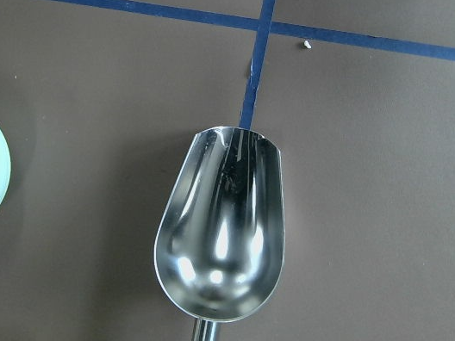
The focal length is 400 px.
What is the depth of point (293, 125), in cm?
33.5
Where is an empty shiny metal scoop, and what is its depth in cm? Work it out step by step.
Pixel: (220, 226)
Opposite edges: (197, 318), (258, 134)
Apparent span = √((258 − 197)² + (318 − 134)²) = 194 px
True span ≈ 14.7 cm
Depth = focal length × true span ÷ apparent span = 400 × 14.7 ÷ 194 = 30.3 cm
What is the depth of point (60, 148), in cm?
35.9
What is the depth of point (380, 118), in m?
0.327
